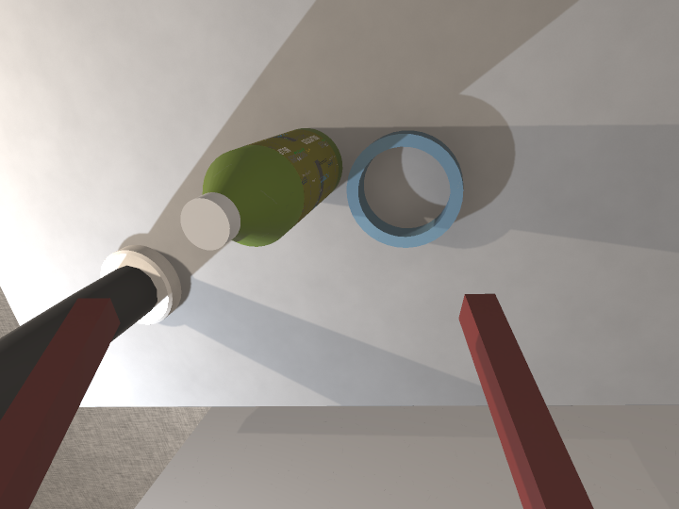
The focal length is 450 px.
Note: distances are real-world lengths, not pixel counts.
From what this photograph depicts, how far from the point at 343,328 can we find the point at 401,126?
20.8cm

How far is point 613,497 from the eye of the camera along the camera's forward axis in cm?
58.8

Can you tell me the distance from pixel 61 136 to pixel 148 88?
0.121 metres

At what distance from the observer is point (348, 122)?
0.382 meters

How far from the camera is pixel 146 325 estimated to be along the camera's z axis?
0.527m

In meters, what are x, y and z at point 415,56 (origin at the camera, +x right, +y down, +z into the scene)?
(0.060, -0.156, 0.351)

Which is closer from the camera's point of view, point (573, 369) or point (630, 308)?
point (630, 308)

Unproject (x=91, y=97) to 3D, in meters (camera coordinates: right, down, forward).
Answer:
(-0.242, -0.153, 0.435)

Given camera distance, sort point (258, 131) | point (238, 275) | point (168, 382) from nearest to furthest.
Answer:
point (258, 131), point (238, 275), point (168, 382)

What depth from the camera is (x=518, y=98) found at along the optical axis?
343 millimetres

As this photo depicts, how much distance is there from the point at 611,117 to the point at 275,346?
0.375 m

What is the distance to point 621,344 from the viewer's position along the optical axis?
1.290 feet

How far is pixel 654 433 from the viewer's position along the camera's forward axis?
0.668 meters

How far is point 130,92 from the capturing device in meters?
0.423

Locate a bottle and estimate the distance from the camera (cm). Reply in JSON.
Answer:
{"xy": [262, 189], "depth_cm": 26.8}

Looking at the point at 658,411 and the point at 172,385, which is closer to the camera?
the point at 172,385

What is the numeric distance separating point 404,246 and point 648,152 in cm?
19.6

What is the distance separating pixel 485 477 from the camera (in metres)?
0.658
